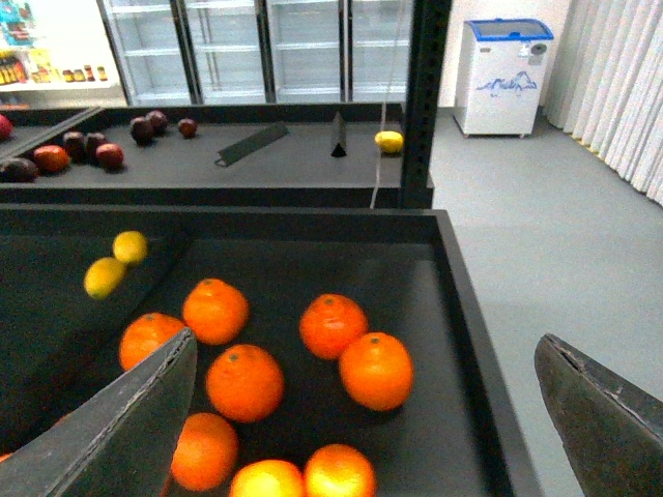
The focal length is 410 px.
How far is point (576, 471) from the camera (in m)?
0.09
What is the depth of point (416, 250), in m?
0.86
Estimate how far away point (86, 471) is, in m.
0.06
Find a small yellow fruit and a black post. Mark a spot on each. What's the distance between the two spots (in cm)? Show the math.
Small yellow fruit: pixel (105, 274), depth ≈ 75.3 cm
Black post: pixel (427, 40), depth ≈ 72.4 cm
Offset across the image ≈ 71.7 cm
Depth offset = 75.3 - 72.4 = 2.9 cm
Straight-line distance = √(offset across the image² + depth offset²) = √(71.7² + 2.9²) = 71.8 cm
